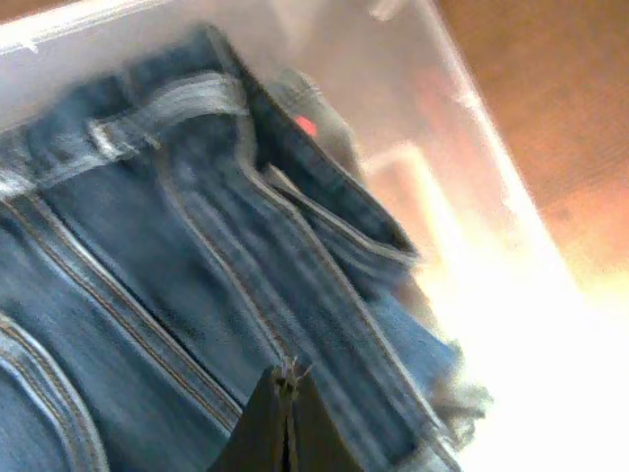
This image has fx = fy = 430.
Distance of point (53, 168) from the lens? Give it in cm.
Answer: about 14.7 centimetres
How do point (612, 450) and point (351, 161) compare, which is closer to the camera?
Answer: point (351, 161)
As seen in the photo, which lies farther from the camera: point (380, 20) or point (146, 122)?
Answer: point (380, 20)
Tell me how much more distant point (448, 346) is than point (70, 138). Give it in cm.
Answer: about 6.2 centimetres
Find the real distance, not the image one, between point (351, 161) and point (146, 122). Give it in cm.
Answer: about 11.8 centimetres
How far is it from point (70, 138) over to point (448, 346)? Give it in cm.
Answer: about 18.8 centimetres
